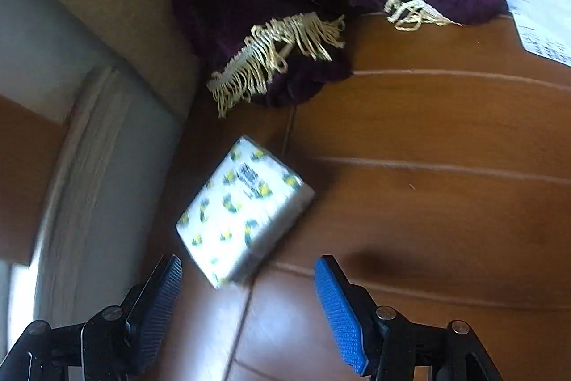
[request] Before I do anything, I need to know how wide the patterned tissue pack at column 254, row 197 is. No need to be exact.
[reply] roughly 7 centimeters
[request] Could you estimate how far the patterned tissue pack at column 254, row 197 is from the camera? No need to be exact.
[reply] roughly 14 centimeters
